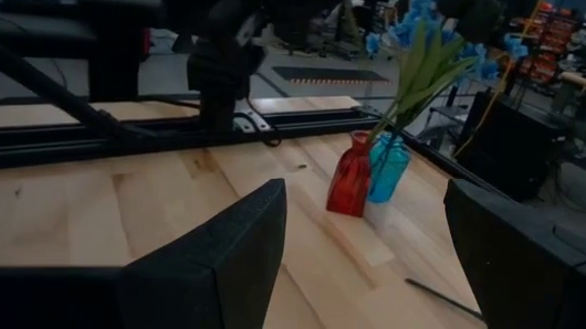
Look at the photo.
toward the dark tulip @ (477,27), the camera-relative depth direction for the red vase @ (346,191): closer
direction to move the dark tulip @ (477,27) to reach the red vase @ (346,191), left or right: left
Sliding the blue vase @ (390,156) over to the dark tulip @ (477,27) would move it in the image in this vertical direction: up.
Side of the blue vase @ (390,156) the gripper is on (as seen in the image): left
